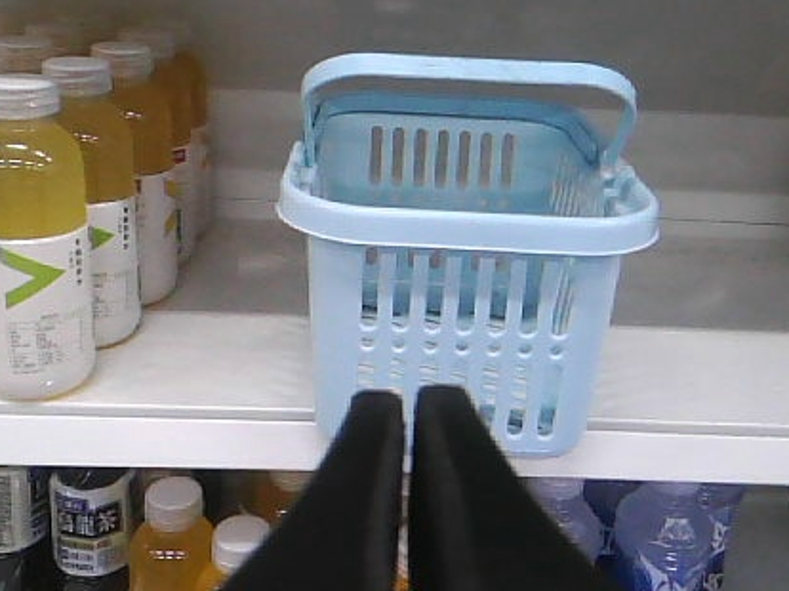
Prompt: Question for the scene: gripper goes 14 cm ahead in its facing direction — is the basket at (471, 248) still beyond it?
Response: Yes

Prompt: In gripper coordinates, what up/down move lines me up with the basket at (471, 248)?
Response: Down 10.8 cm

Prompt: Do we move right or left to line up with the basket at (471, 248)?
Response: Right

